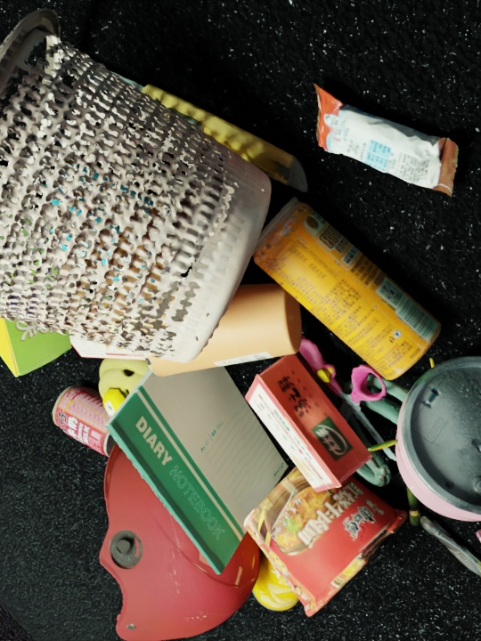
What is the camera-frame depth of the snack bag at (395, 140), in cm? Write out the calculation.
Edge pixels: (317, 117), (455, 172)
Actual span across the line of sight ≈ 9.4 cm
Span in pixels = √((455 − 317)² + (172 − 117)²) = 149 px
Focal length ≈ 820 px
Distance from the camera = focal length × actual span / span in pixels = 820 × 9.4 / 149 = 51.7 cm
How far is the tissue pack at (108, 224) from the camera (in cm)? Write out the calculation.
Edge pixels: (102, 155), (102, 312)
Actual span across the line of sight ≈ 14.1 cm
Span in pixels = 312 − 155 = 157 px
Distance from the camera = focal length × actual span / span in pixels = 820 × 14.1 / 157 = 73.6 cm
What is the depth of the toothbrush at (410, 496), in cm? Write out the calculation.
Edge pixels: (398, 388), (412, 525)
Actual span across the line of sight ≈ 12.6 cm
Span in pixels = √((412 − 398)² + (525 − 388)²) = 138 px
Distance from the camera = focal length × actual span / span in pixels = 820 × 12.6 / 138 = 74.9 cm
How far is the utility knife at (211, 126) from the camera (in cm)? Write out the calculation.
Edge pixels: (122, 78), (306, 179)
Actual span across the line of sight ≈ 15.8 cm
Span in pixels = √((306 − 122)² + (179 − 78)²) = 210 px
Distance from the camera = focal length × actual span / span in pixels = 820 × 15.8 / 210 = 61.7 cm
